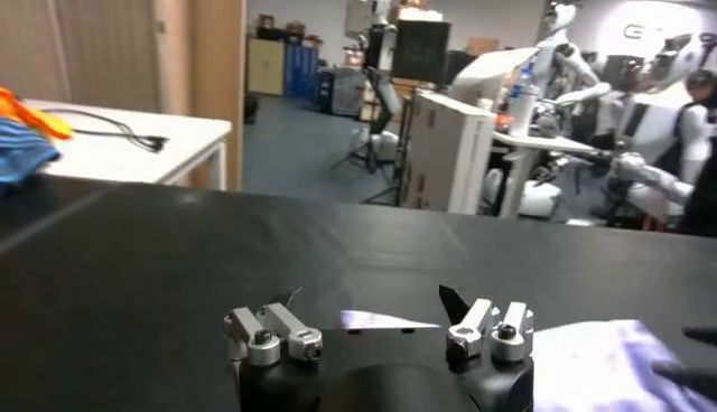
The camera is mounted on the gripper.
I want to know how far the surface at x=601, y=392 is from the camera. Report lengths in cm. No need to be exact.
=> About 32 centimetres.
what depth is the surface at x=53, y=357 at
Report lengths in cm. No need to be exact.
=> About 27 centimetres.
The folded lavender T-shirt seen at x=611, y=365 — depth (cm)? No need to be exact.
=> About 35 centimetres.
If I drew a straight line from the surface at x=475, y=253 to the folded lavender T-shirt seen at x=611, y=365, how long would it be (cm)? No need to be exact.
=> About 22 centimetres.
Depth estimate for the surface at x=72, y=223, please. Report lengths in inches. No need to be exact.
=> About 17 inches.
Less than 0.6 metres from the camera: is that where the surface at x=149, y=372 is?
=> Yes.
